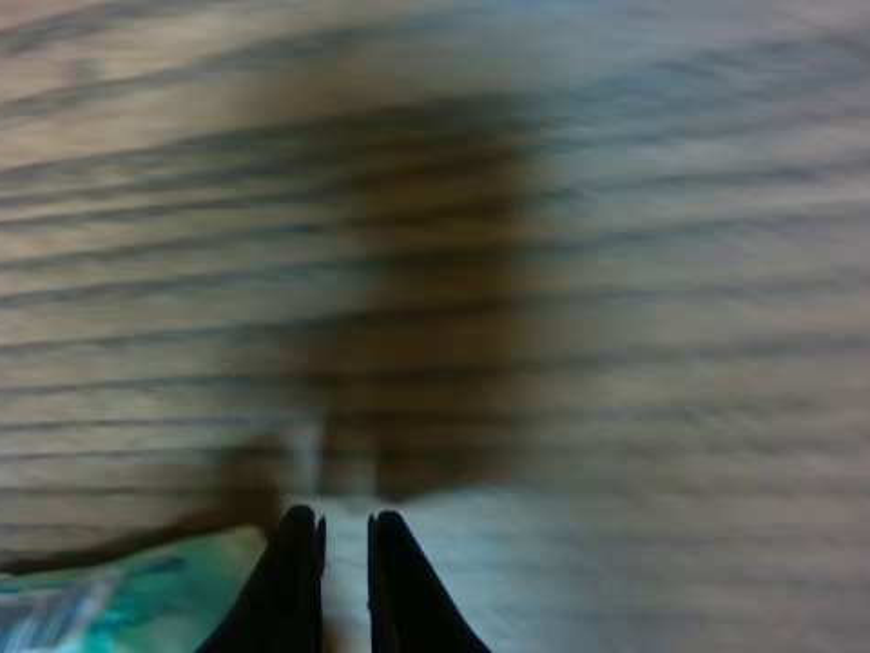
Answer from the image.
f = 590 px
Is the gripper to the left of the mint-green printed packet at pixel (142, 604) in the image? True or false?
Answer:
false
